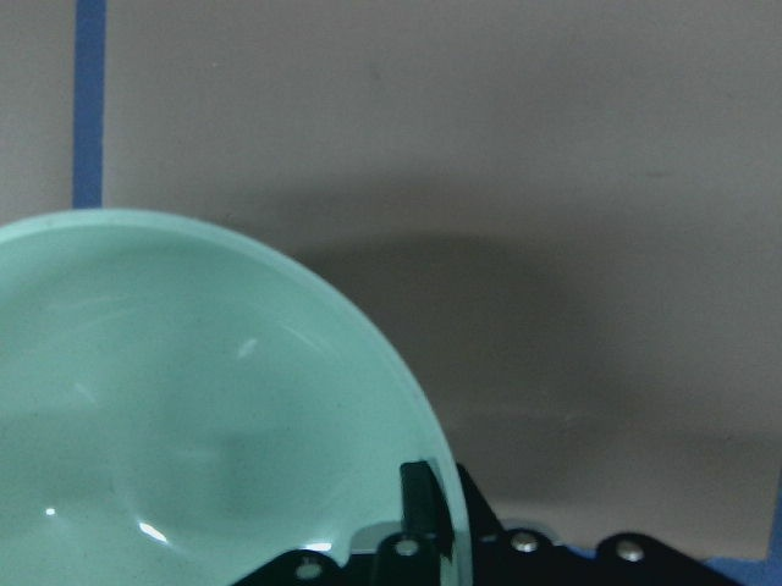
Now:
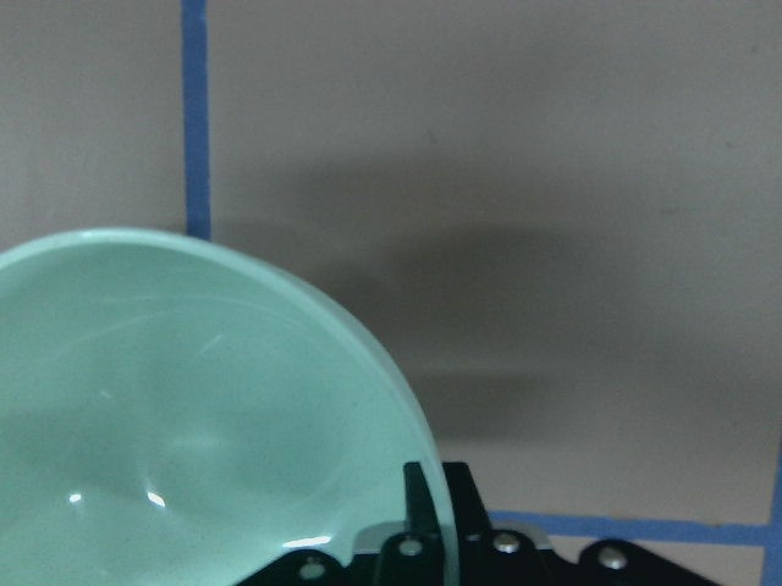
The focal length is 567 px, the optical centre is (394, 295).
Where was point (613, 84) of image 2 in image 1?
[594, 18]
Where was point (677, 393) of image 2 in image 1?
[663, 397]
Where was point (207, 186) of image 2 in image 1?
[100, 124]
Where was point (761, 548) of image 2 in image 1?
out of view
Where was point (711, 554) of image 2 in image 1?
out of view
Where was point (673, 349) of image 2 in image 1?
[659, 343]
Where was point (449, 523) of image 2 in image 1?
on the gripper
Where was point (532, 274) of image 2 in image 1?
[491, 245]
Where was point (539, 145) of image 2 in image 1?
[503, 89]
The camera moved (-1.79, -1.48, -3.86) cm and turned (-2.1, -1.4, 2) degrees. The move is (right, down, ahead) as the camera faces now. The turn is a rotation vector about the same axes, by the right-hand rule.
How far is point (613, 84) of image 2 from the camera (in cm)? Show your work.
Match in image 1: (594, 18)
Lens distortion: small
With the camera's turn undone = (594, 18) rotated by (2.1, 1.4, -2) degrees = (603, -18)
Disparity in y = -18 - 84 = -102 px
Pixels from centre = -18 - 295 = -313 px
Depth = (focal length * move down - pixels from centre * move ahead) / disparity = (567 * (-1.48) - (-313) * (-3.86)) / (-102) = (-839.16 - 1208.18) / (-102) = -2047.34 / (-102) = 20.1 cm
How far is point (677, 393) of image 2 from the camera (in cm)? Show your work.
Match in image 1: (663, 397)
Lens distortion: small
With the camera's turn undone = (663, 397) rotated by (2.1, 1.4, -2) degrees = (682, 367)
Disparity in y = 367 - 393 = -26 px
Pixels from centre = 367 - 295 = 72 px
Depth = (focal length * move down - pixels from centre * move ahead) / disparity = (567 * (-1.48) - 72 * (-3.86)) / (-26) = (-839.16 - (-277.92)) / (-26) = -561.24 / (-26) = 21.6 cm
